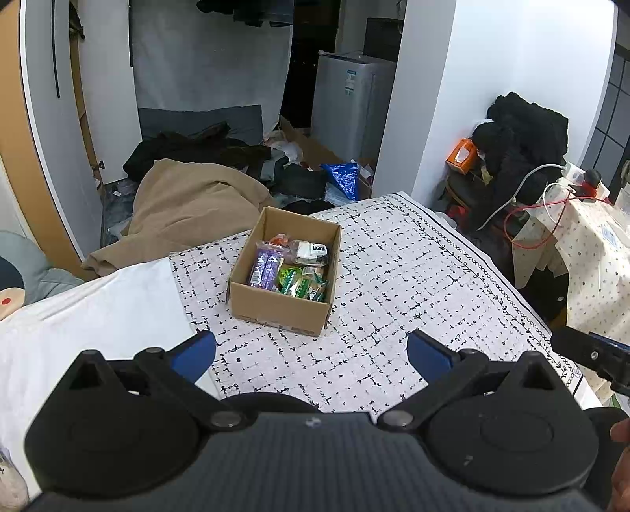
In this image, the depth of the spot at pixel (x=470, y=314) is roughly 529mm.
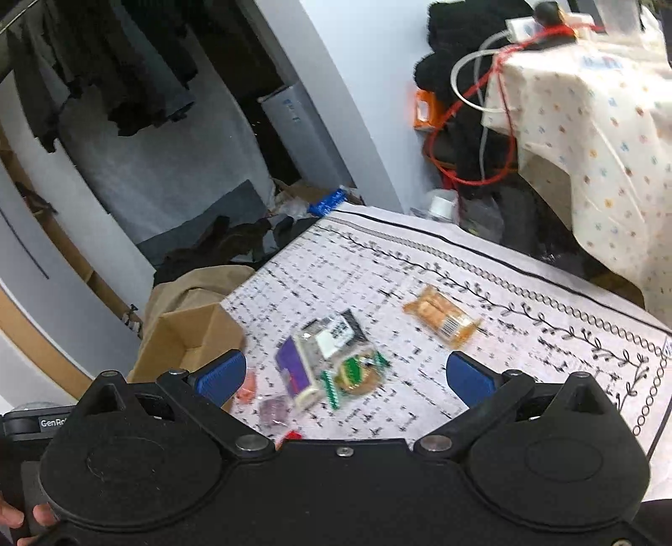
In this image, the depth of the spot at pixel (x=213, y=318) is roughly 448mm.
